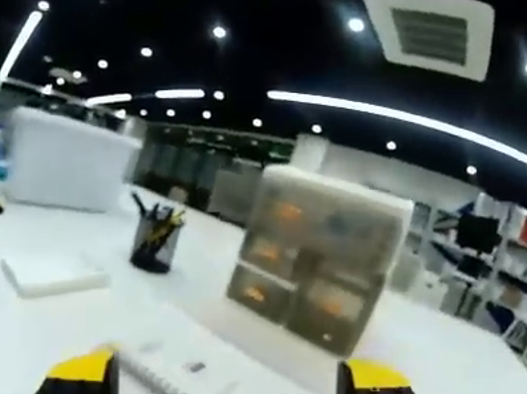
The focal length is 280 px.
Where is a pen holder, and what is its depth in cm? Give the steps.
Position in the image: (154, 244)
Opposite edges: (135, 240), (175, 251)
Apparent size = √((175 − 135)² + (251 − 240)²) = 41 px
Physical size ≈ 7.4 cm
Depth = focal length × physical size ÷ apparent size = 280 × 7.4 ÷ 41 = 50.5 cm
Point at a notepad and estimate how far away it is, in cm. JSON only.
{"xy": [36, 275], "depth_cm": 29.0}
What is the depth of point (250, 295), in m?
0.43
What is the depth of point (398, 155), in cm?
448.0
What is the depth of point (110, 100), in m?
5.62
